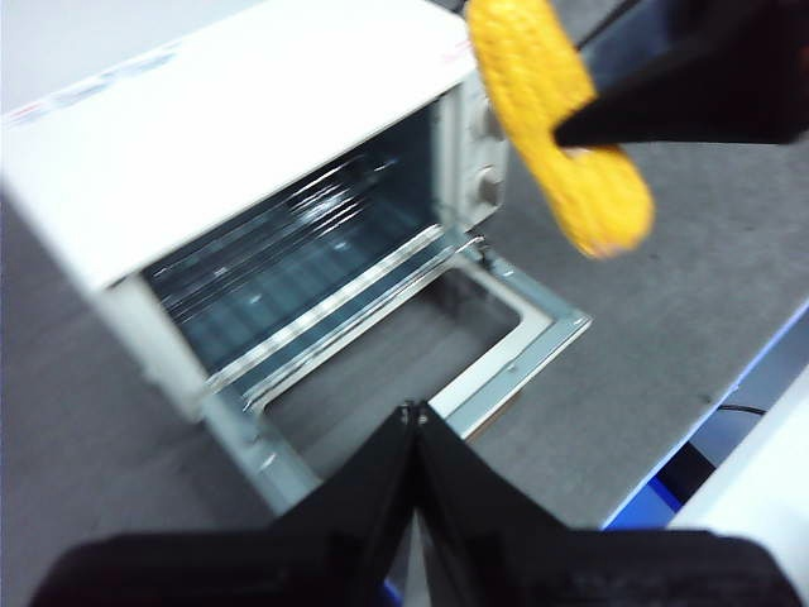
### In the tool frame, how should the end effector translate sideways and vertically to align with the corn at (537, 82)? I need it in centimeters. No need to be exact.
4 cm right and 7 cm up

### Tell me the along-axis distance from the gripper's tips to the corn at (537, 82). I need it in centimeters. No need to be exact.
Around 8 cm

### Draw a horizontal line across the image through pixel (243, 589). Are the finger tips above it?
Yes

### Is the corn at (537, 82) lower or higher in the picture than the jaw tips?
Higher

